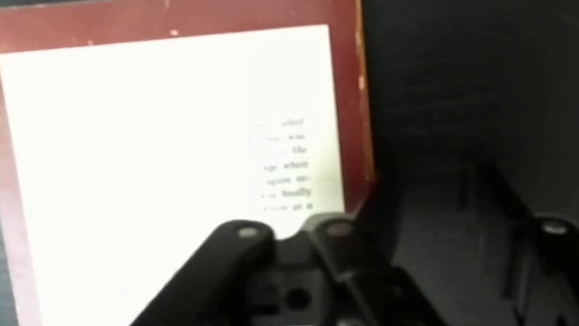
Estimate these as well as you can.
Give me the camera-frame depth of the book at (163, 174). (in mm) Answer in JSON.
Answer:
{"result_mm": 176}
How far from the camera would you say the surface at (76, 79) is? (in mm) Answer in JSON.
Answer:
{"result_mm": 171}
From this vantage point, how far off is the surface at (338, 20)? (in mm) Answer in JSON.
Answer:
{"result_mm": 169}
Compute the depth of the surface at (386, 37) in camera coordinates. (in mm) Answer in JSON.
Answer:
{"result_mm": 172}
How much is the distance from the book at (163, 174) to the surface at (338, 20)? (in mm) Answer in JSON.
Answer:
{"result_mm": 70}
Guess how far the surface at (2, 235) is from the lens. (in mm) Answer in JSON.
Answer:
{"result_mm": 189}
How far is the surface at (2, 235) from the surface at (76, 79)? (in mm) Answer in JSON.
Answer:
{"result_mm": 58}
